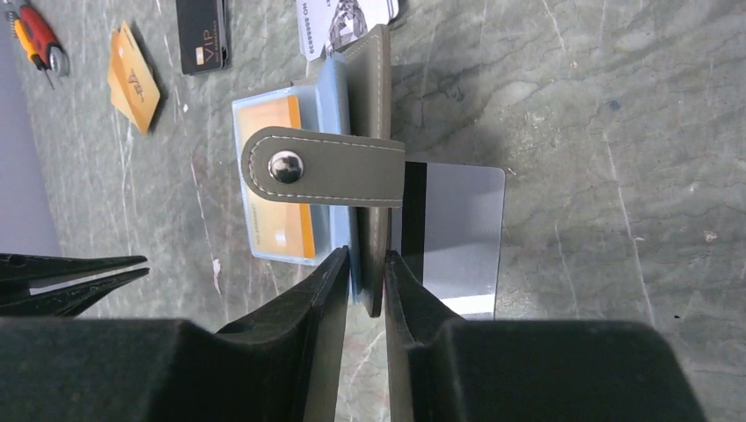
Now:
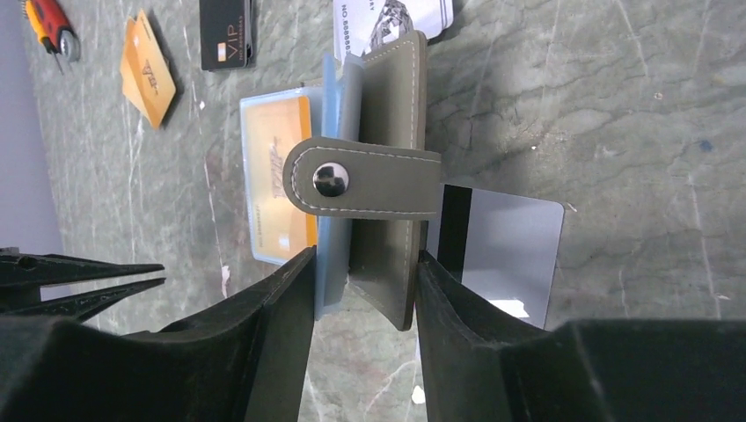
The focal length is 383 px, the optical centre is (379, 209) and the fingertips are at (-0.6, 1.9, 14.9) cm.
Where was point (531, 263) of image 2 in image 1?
[482, 226]
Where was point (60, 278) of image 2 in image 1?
[49, 272]
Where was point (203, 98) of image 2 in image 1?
[186, 101]
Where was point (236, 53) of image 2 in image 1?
[212, 55]
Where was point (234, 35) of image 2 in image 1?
[210, 39]
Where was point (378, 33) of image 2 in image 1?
[335, 27]
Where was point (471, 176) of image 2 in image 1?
[425, 151]
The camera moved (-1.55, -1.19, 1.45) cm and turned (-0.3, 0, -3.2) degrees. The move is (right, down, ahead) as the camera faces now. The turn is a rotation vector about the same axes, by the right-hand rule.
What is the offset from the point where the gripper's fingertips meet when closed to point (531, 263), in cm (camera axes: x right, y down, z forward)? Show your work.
In image 1: (482, 226)
Lens distortion: small
With the camera's turn undone = (482, 226) rotated by (0.3, 0, 3.2) degrees = (481, 230)
Parallax in x = 481 − 531 = -50 px
Pixels from centre = 481 − 379 = 102 px
Depth = (focal length × move right − pixels from centre × move ahead) ÷ parallax = (383 × (-1.55) − 102 × 1.45) ÷ (-50) = (-593.65 − 147.9) ÷ (-50) = -741.55 ÷ (-50) = 14.8 cm
Right of the camera = (x − centre x) × depth ÷ focal length = (531 − 379) × 14.8 ÷ 383 = 5.9 cm
Down from the camera = (y − centre y) × depth ÷ focal length = (263 − 209) × 14.8 ÷ 383 = 2.1 cm
Offset = (right, down, depth) − fingertips = (5.9, 2.1, 14.8) − (-0.6, 1.9, 14.9) = (6.5, 0.2, -0.1) cm
Between the fingers? no
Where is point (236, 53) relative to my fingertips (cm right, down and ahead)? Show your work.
In image 1: (212, 55)
Lens distortion: small
With the camera's turn undone = (212, 55) rotated by (0.3, 0, 3.2) degrees = (221, 44)
Parallax in x = 221 − 236 = -15 px
Pixels from centre = 221 − 379 = -158 px
Depth = (focal length × move right − pixels from centre × move ahead) ÷ parallax = (383 × (-1.55) − (-158) × 1.45) ÷ (-15) = (-593.65 − (-229.1)) ÷ (-15) = -364.55 ÷ (-15) = 24.3 cm
Right of the camera ≈ -9.2 cm
Down from the camera ≈ -10.0 cm
Offset = (right, down, depth) − fingertips = (-9.2, -10.0, 24.3) − (-0.6, 1.9, 14.9) = (-8.6, -11.9, 9.4) cm
Between the fingers? no
